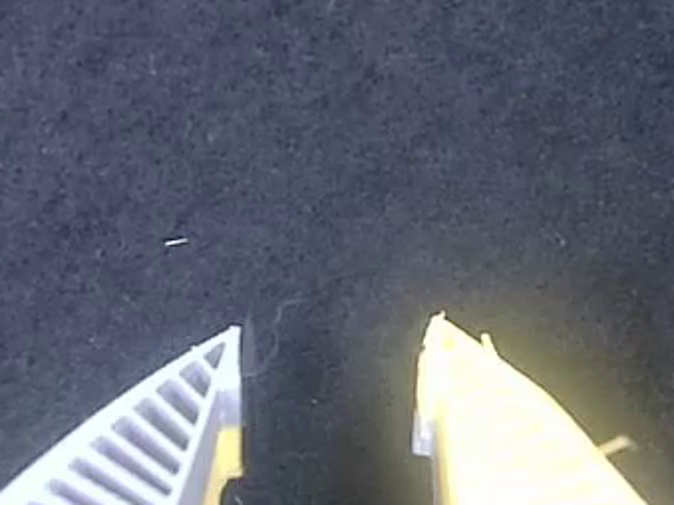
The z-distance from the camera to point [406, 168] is 14.3 cm.
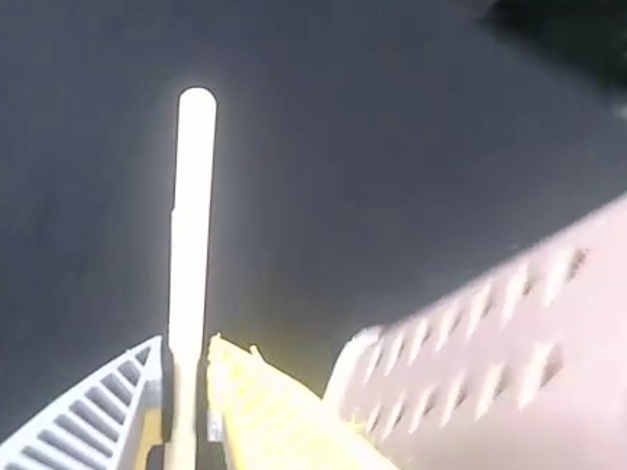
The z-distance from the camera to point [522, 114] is 38.1 cm.
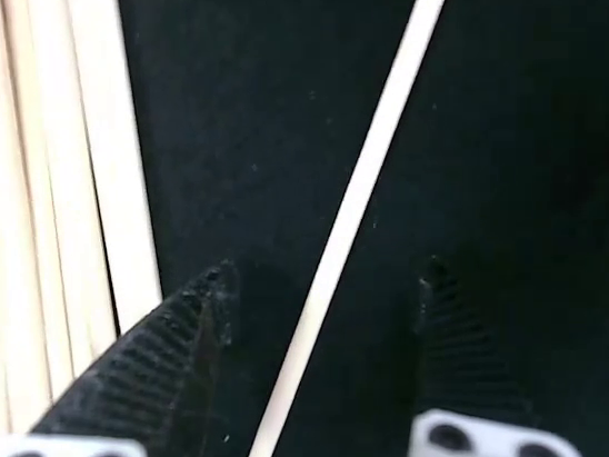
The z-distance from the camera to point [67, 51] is 11.3 cm.
